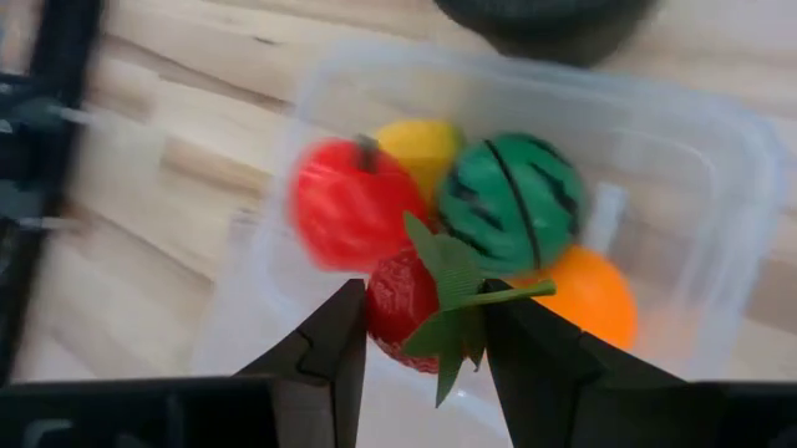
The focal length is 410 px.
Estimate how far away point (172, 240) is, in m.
0.33
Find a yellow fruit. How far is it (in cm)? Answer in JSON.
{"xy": [424, 147], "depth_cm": 20.1}
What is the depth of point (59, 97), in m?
0.38
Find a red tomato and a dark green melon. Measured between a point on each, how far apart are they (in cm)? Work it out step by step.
Red tomato: at (341, 203), depth ≈ 15.8 cm
Dark green melon: at (513, 203), depth ≈ 14.8 cm
Difference in the image plane ≈ 6.4 cm
Depth difference = 15.8 - 14.8 = 1.0 cm
Distance = √(difference in the image plane² + depth difference²) = √(6.4² + 1.0²) = 6.5 cm
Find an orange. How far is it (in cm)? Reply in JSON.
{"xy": [589, 299], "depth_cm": 16.1}
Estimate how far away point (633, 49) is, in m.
0.21
